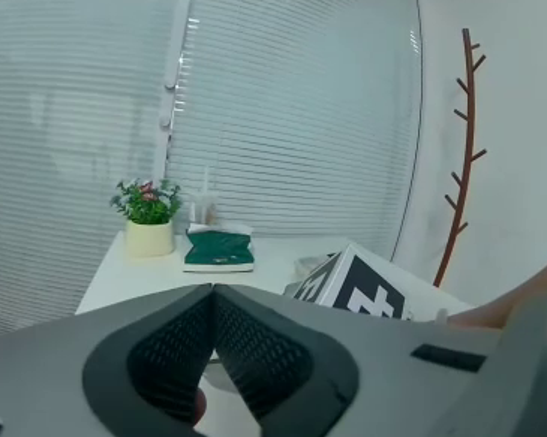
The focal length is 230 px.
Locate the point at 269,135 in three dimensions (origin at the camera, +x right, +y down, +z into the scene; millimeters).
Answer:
(-8, -261, 685)

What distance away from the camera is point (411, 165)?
103.5 centimetres

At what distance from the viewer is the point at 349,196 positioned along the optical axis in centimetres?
90.7

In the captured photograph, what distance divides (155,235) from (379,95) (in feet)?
3.177

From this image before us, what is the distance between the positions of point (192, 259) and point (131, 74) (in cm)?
51.8

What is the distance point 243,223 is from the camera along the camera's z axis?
744 millimetres

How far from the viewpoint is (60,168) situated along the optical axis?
441 millimetres

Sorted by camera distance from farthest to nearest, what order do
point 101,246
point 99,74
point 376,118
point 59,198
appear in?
point 376,118
point 101,246
point 59,198
point 99,74

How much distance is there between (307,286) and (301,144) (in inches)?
25.30

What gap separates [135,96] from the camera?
1.540ft

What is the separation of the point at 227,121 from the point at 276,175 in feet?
0.786

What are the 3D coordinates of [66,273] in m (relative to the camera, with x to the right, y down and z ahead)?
(-0.631, 0.210, 0.536)

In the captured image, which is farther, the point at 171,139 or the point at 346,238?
the point at 346,238

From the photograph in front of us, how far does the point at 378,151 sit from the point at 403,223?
0.411 m

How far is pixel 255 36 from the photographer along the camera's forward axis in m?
0.560

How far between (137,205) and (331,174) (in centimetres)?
66.4

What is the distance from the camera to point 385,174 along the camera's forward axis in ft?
3.171

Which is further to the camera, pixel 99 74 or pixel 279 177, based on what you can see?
pixel 279 177

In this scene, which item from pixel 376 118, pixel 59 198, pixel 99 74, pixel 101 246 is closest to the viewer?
pixel 99 74

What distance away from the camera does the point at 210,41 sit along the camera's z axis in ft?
1.671

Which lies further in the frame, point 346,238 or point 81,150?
point 346,238

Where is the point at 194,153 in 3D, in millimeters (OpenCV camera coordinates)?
(-227, -187, 605)

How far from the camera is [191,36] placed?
1.576 feet
